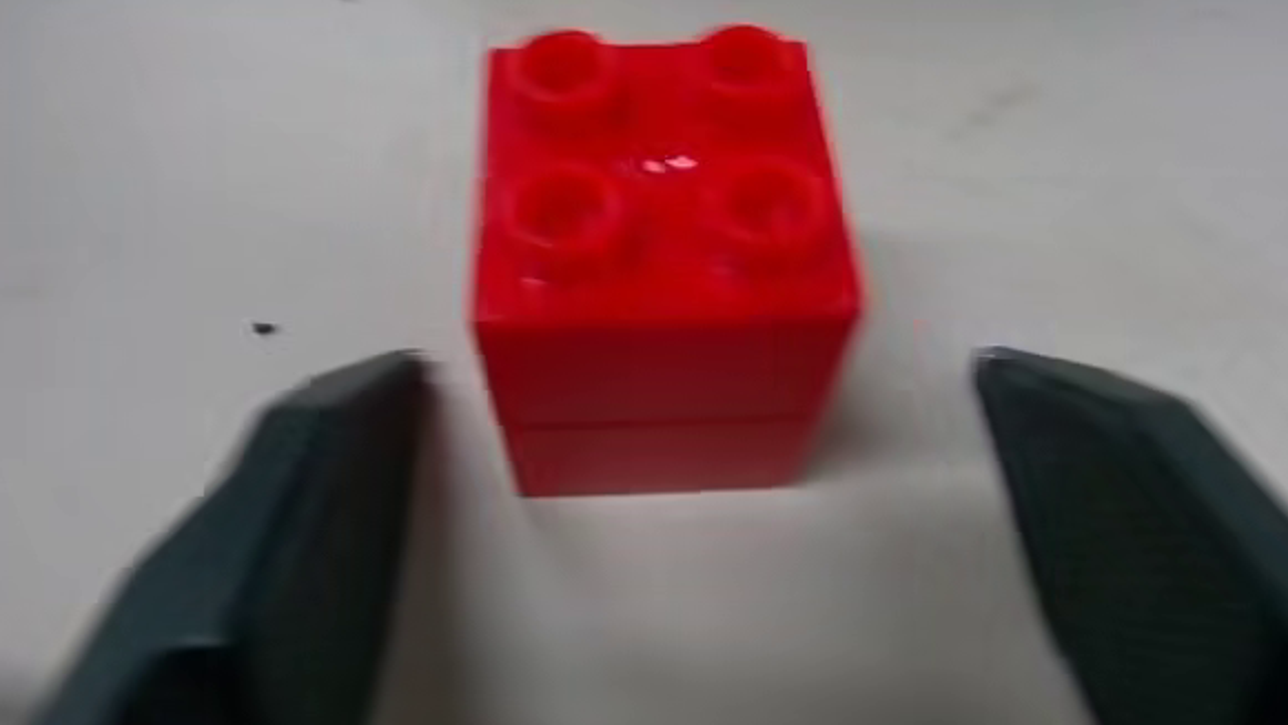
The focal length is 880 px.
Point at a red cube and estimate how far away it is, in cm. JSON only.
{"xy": [666, 251], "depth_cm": 7.4}
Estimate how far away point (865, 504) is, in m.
0.093
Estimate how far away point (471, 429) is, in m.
0.099
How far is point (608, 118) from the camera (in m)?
0.080
